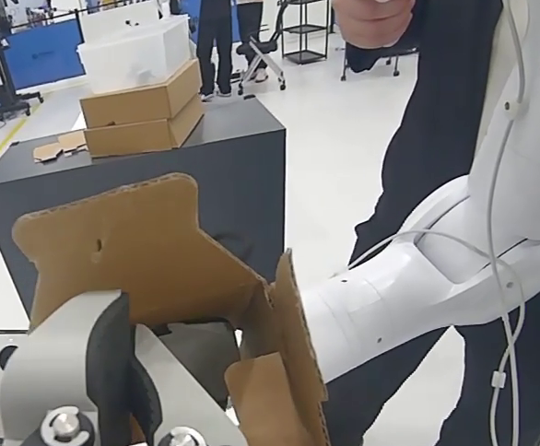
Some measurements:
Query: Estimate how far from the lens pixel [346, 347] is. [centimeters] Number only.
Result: 40
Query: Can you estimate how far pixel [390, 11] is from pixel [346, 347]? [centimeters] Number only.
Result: 32
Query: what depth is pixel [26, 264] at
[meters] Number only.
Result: 1.03
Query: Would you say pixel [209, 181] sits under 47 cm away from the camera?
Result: no
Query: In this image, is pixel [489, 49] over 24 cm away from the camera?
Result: yes
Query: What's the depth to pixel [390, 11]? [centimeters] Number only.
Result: 51
